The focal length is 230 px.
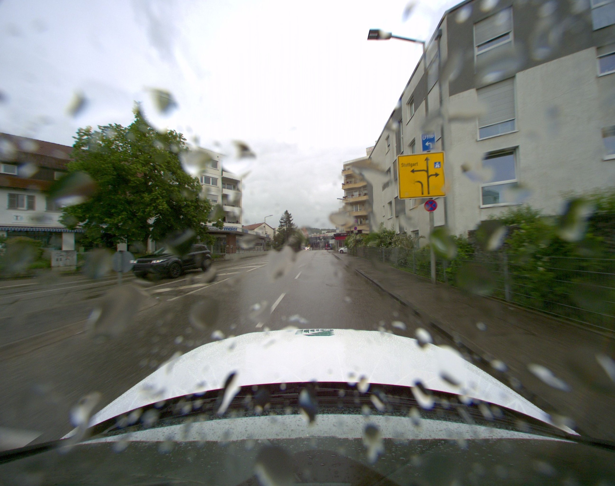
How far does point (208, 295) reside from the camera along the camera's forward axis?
709 cm

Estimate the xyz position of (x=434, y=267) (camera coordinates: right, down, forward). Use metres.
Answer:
(4.40, 0.90, 8.25)

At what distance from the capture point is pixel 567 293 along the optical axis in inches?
154

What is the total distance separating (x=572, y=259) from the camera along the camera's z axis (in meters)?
3.93

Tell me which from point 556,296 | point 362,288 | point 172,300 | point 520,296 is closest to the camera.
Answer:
point 556,296

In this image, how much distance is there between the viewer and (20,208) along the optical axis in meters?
20.7

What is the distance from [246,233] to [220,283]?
30700 millimetres

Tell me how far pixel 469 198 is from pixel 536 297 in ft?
22.6

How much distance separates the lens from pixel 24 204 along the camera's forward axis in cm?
2421

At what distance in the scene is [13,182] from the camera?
66.9ft

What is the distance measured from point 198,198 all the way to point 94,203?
7821 mm

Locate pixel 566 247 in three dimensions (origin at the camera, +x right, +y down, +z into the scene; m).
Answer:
(4.47, 0.10, 4.04)

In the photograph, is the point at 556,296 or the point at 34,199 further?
the point at 34,199

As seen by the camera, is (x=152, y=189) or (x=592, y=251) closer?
(x=592, y=251)

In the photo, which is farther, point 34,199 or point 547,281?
point 34,199

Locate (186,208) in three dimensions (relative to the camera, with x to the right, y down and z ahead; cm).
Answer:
(-1108, -286, 2040)

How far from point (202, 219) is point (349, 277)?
17.2m

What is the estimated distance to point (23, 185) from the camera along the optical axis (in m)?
20.7

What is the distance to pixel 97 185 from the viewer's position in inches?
663

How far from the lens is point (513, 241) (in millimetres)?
5261

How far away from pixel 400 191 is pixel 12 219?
105ft

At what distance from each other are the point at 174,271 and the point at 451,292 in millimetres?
11203

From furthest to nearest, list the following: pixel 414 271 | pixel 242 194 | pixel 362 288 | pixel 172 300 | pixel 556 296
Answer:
1. pixel 242 194
2. pixel 414 271
3. pixel 362 288
4. pixel 172 300
5. pixel 556 296
